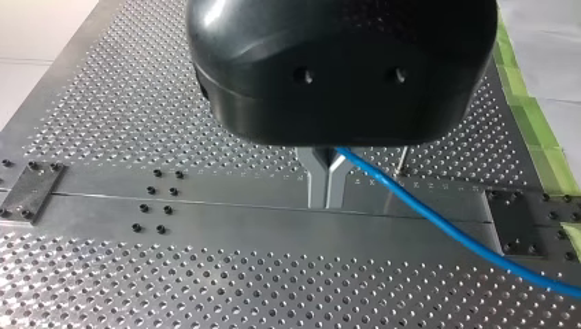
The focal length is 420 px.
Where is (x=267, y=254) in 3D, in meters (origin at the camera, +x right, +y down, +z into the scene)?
(-0.033, 0.092, 0.497)

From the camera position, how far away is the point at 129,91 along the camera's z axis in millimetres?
692

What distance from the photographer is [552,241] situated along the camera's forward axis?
51.7 cm

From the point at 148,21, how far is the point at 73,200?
1.476ft

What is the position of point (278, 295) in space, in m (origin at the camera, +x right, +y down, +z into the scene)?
(-0.018, 0.131, 0.464)

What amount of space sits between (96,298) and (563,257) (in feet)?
1.787

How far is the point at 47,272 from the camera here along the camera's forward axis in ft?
1.566

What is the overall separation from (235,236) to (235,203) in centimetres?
5.1

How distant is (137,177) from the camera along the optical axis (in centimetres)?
57.1

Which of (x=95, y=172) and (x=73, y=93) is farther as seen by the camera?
(x=73, y=93)

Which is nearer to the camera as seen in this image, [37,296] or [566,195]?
[37,296]

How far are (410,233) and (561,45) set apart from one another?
0.592m

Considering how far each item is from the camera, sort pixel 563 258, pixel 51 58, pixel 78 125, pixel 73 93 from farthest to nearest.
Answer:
pixel 51 58 > pixel 73 93 > pixel 78 125 > pixel 563 258

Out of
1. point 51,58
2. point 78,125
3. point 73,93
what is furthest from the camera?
point 51,58

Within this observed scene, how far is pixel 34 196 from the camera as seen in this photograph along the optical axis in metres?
0.542

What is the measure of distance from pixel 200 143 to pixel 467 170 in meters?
0.388

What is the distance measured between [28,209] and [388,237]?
0.455 metres

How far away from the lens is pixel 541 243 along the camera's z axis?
514 millimetres

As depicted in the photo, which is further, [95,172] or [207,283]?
[95,172]

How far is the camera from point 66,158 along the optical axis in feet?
1.943

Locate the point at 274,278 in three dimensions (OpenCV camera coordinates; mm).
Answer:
(-24, 117, 480)

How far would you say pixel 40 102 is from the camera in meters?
0.669

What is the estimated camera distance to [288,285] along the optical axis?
18.57 inches
